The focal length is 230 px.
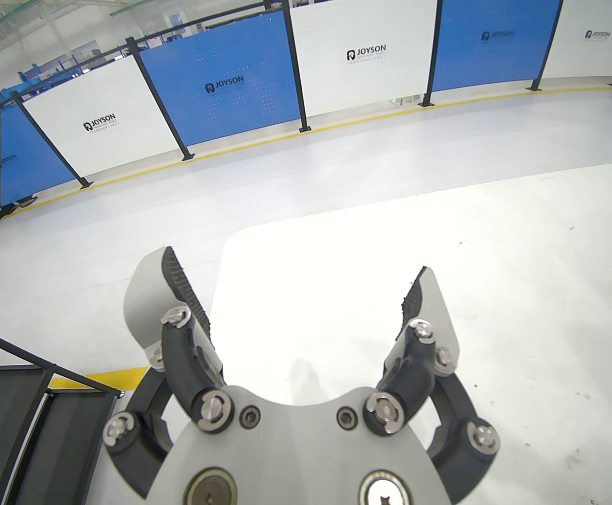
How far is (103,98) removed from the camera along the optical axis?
6.997ft

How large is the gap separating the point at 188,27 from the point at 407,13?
6.830 feet

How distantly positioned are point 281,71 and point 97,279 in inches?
99.17

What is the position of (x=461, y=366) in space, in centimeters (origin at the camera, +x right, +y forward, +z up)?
(17.1, 23.1, -11.4)

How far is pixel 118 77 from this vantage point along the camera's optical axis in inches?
80.85

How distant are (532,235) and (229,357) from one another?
18.36 inches

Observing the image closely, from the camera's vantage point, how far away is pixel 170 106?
2.333 meters

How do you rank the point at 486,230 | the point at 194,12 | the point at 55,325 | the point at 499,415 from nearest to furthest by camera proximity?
the point at 499,415, the point at 486,230, the point at 55,325, the point at 194,12

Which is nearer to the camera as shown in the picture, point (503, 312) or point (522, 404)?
point (522, 404)

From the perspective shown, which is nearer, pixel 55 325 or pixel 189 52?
pixel 55 325

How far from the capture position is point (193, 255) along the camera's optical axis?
1534 millimetres

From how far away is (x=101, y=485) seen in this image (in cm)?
81.2

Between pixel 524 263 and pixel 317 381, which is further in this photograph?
pixel 524 263

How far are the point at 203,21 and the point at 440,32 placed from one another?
2.300 m

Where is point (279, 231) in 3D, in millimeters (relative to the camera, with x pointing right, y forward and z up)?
(-33, 424, 49)

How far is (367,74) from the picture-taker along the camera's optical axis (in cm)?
234.3

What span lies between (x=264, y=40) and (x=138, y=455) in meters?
2.960

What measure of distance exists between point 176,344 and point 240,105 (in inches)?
116.74

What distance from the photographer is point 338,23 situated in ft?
6.609

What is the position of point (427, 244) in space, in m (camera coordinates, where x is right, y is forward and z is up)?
(0.199, 0.346, 0.021)

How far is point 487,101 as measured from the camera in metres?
2.454

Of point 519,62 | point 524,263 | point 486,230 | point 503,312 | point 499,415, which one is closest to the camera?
point 499,415

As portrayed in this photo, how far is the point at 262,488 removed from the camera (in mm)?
47
